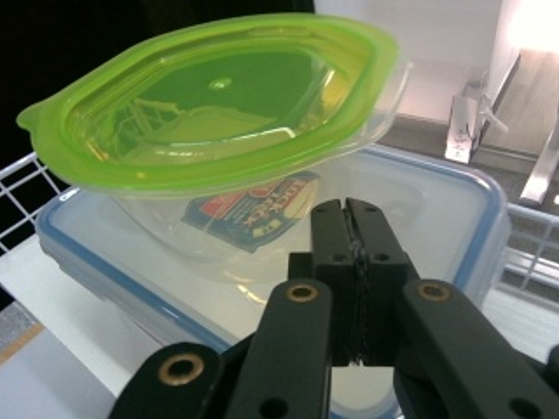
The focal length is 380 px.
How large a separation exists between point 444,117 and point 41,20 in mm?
1412

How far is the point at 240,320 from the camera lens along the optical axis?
0.467 ft

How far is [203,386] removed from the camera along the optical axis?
0.054m

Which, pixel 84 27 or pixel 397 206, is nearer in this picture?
pixel 397 206

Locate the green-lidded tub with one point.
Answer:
[220, 112]

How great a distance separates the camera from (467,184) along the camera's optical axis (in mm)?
168

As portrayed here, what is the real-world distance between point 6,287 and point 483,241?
285 millimetres

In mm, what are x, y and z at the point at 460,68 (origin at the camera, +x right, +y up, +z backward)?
(685, 533, -1381)

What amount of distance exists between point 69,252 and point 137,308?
0.149ft

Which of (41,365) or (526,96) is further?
(526,96)

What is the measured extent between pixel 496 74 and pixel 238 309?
171.8 cm

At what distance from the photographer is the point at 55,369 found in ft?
1.461

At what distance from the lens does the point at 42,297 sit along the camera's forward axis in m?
0.246

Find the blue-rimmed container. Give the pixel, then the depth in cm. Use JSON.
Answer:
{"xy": [465, 217], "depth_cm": 15.6}

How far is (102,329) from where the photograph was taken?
220mm

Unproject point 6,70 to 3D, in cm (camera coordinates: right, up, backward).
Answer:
(-67.4, 34.4, -99.0)

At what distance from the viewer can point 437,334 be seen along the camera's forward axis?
0.058 m

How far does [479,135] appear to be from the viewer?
1.512 metres

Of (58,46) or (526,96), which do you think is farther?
(526,96)
